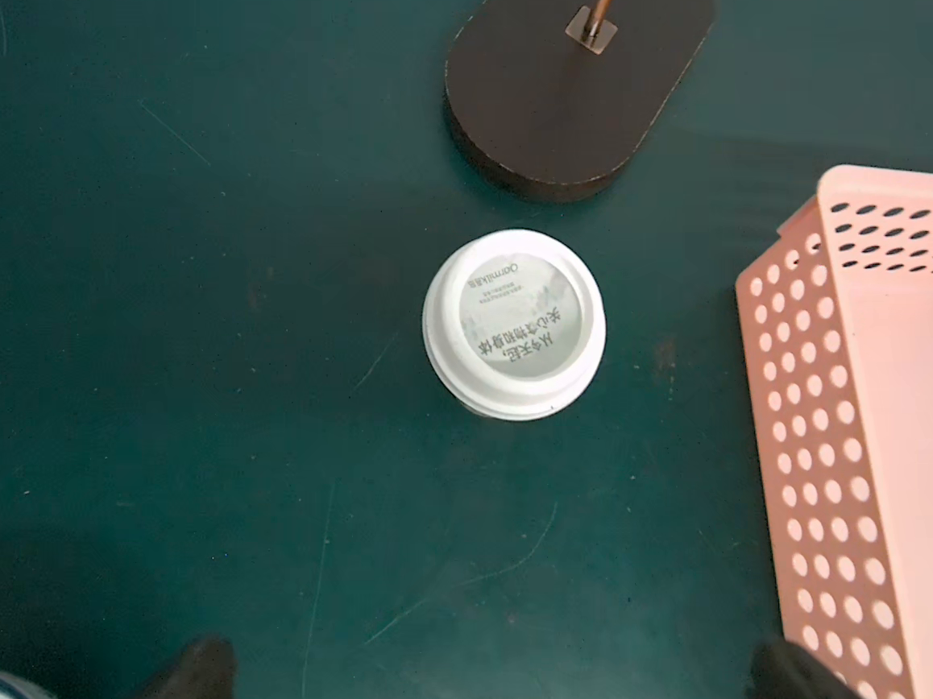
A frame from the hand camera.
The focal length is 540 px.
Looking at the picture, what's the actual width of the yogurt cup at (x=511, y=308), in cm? About 6.9 cm across.
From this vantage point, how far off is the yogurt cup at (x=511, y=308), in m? The depth is 0.210 m.
